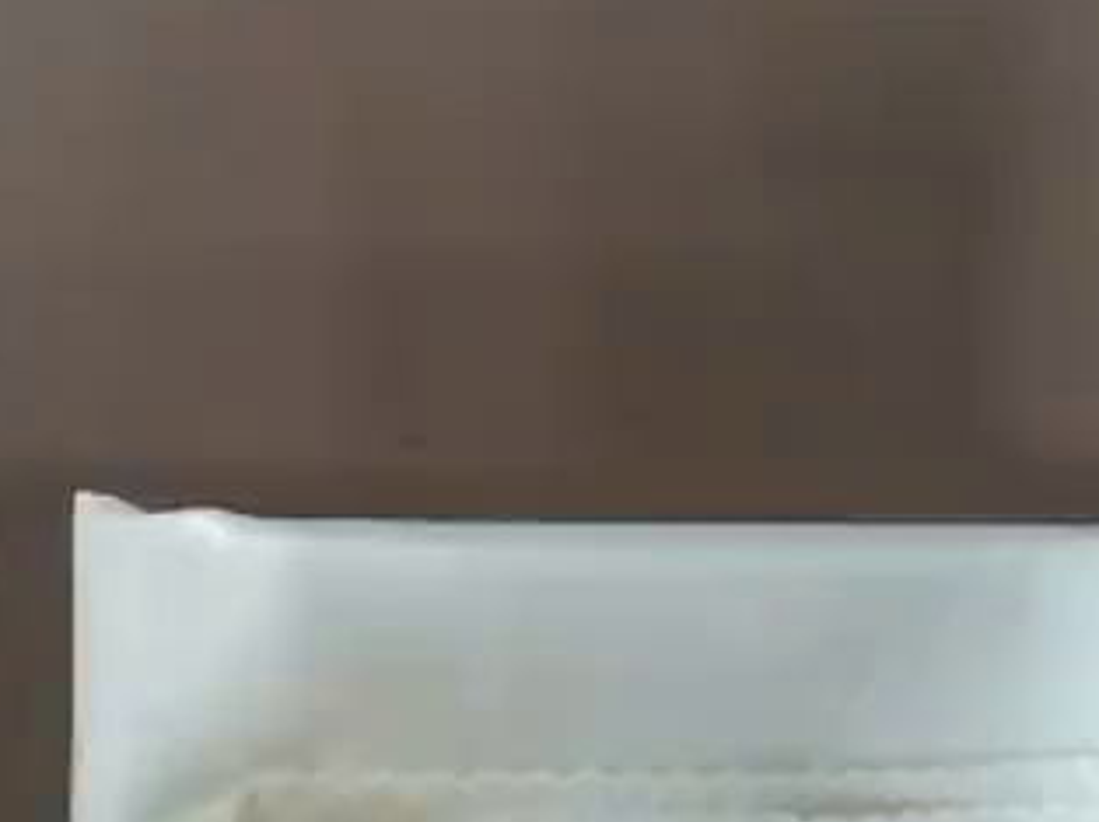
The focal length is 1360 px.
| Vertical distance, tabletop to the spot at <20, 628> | 0.0cm. |
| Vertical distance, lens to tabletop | 18.9cm. |
